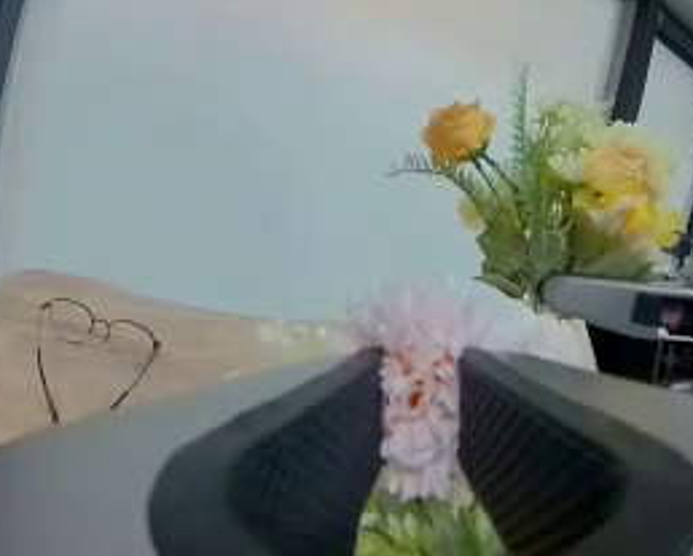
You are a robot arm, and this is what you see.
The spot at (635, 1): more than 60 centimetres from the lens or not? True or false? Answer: True
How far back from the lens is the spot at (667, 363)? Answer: Maybe 23.7 centimetres.
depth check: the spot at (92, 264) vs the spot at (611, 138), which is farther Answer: The spot at (92, 264) is the more distant one.
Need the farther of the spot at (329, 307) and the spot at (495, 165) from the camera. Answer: The spot at (329, 307), I'd say.
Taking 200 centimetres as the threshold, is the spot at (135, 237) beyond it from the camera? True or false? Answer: False
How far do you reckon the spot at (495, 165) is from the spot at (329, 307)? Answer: Close to 88.7 centimetres.
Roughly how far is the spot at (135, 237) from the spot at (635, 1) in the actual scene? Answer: Straight line: 166.7 centimetres.
